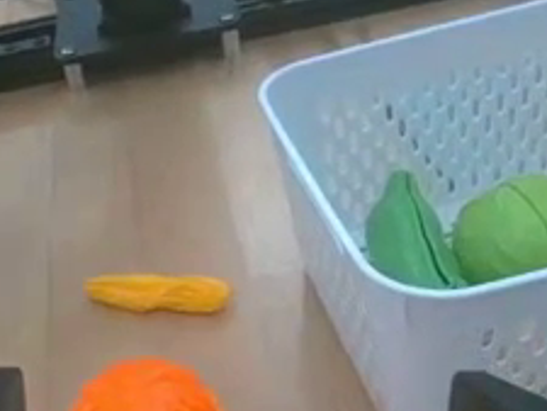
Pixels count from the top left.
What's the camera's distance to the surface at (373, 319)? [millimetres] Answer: ~245 millimetres
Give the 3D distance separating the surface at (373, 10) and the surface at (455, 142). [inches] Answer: ~9.2 inches
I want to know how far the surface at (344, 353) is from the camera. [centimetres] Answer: ~31.6 centimetres
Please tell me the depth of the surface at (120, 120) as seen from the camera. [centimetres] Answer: ~49.0 centimetres
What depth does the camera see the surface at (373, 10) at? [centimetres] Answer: ~56.8 centimetres
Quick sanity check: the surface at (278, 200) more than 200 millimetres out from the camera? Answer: Yes
